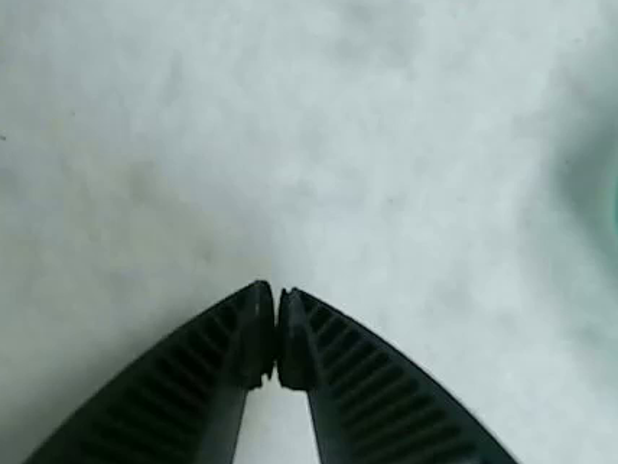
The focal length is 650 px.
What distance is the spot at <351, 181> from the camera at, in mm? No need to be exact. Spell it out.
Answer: One hundred sixty-two millimetres.
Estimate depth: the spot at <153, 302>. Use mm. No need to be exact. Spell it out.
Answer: One hundred fifty-six millimetres.
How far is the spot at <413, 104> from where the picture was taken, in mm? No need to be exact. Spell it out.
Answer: One hundred sixty-four millimetres.
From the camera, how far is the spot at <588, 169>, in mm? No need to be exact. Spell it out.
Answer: One hundred sixty-five millimetres.
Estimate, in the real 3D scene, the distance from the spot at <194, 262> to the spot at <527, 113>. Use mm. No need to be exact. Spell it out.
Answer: Ninety-two millimetres.
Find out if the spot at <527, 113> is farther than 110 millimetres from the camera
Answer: Yes.
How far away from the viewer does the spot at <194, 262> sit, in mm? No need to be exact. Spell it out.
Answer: One hundred fifty-eight millimetres.
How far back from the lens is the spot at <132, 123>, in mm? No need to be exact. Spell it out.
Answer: One hundred fifty-four millimetres.
